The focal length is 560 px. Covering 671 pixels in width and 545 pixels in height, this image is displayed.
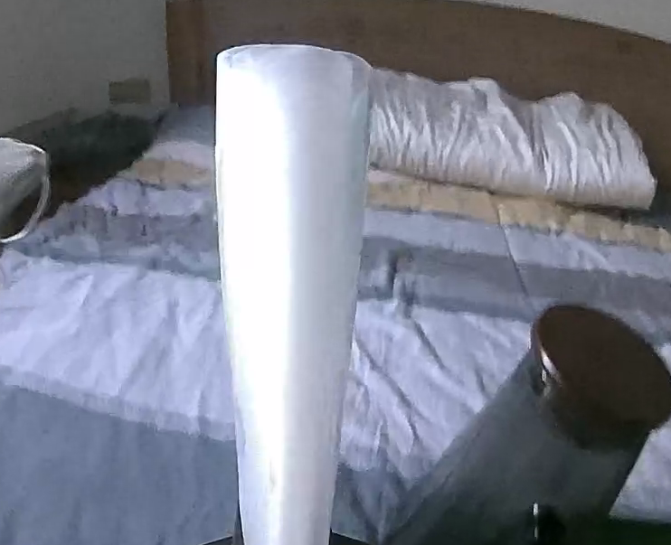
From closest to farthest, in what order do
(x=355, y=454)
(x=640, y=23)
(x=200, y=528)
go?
(x=200, y=528), (x=355, y=454), (x=640, y=23)

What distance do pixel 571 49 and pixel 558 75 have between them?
0.100 m

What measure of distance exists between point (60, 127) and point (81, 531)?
1.865 meters

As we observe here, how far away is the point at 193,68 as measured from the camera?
1.765 metres

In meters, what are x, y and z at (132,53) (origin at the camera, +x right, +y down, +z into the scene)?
(-0.701, -0.813, 1.822)

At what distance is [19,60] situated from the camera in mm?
1595

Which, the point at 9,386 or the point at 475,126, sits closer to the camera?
the point at 9,386

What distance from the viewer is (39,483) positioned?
16.13 inches

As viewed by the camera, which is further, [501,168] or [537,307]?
[501,168]

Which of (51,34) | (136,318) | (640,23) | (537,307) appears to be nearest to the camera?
(136,318)

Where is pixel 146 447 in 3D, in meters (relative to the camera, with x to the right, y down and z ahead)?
(-0.171, 0.157, 0.471)

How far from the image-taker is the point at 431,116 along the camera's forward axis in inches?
51.85

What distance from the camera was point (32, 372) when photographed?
55.9cm

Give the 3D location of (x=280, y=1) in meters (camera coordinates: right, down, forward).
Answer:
(-0.150, -0.870, 1.632)

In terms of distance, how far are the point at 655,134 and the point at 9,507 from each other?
1.880m

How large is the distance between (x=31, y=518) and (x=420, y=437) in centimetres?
35.9

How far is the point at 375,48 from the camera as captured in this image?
1.638 m

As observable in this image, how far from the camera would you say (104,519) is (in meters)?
0.386

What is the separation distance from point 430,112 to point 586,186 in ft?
1.351

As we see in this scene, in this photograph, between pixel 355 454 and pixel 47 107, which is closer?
pixel 355 454

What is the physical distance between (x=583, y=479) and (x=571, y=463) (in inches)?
0.42

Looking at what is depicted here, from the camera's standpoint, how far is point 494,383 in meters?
0.602

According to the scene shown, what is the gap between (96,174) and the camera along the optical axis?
1.712 meters
